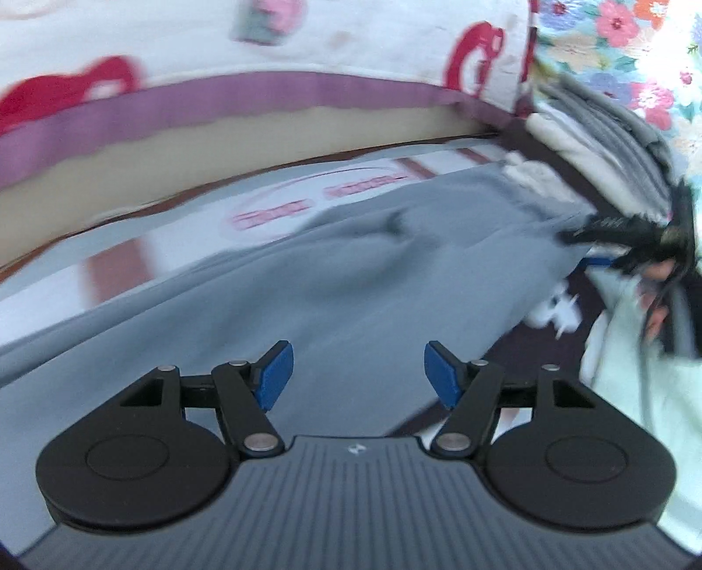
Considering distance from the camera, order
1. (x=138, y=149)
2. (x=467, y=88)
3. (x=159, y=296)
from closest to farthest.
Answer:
(x=159, y=296), (x=138, y=149), (x=467, y=88)

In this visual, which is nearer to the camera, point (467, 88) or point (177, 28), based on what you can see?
point (177, 28)

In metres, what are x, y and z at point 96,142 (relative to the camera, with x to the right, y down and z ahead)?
(-0.243, -0.125, 0.218)

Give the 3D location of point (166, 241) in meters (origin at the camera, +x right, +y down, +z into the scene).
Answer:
(-0.165, -0.030, 0.254)

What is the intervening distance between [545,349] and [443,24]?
0.485 meters

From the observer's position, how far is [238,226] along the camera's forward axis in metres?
0.287

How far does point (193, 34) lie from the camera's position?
21.7 centimetres

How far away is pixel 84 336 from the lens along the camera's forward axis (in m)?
0.168

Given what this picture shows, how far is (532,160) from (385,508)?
2.116 feet

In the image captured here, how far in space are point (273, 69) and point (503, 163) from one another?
0.409 m

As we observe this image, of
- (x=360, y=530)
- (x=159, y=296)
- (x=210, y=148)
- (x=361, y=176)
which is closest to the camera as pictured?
(x=360, y=530)

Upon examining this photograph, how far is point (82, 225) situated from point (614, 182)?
76.4 centimetres

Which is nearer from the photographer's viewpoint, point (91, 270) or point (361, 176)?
point (91, 270)

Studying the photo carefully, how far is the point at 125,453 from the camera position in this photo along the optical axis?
49 millimetres

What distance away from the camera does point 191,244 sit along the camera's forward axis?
0.841 feet

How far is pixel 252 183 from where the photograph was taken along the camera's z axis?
1.117 ft

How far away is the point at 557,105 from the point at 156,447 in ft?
2.224

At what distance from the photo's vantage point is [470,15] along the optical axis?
401 millimetres

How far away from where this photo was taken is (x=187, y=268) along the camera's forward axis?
9.21 inches

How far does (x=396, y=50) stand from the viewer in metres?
0.381

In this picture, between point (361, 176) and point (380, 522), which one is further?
point (361, 176)

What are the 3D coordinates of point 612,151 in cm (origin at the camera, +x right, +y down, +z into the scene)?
(45.3, -21.7, 40.9)

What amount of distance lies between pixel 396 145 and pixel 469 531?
51.6cm
